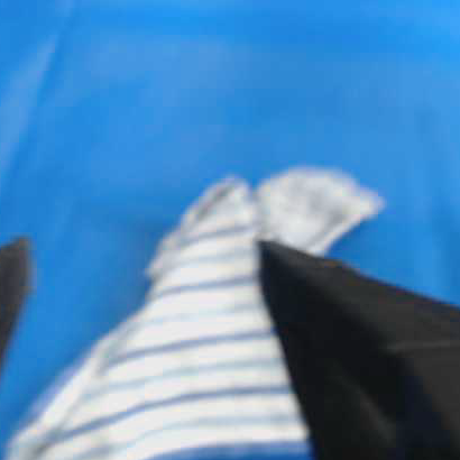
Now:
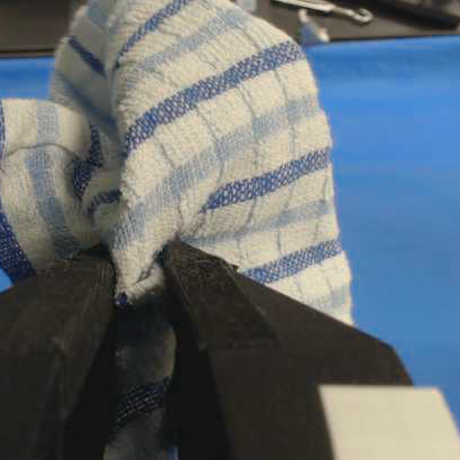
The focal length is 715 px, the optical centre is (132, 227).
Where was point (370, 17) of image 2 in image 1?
out of view
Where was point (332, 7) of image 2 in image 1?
out of view
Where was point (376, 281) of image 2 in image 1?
out of view
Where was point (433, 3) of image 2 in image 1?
out of view
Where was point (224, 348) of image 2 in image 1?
on the gripper
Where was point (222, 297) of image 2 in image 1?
on the gripper
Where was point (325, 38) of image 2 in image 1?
out of view
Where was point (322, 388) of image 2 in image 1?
on the gripper
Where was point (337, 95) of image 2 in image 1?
out of view
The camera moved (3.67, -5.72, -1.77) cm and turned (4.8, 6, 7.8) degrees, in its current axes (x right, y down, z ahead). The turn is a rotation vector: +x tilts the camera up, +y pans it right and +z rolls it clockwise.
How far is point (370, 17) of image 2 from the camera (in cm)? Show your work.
Same point in image 1: out of view, so can't triangulate
Depth ≈ 70.7 cm
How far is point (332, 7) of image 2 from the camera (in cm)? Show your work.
Same point in image 1: out of view, so can't triangulate
Depth ≈ 71.9 cm
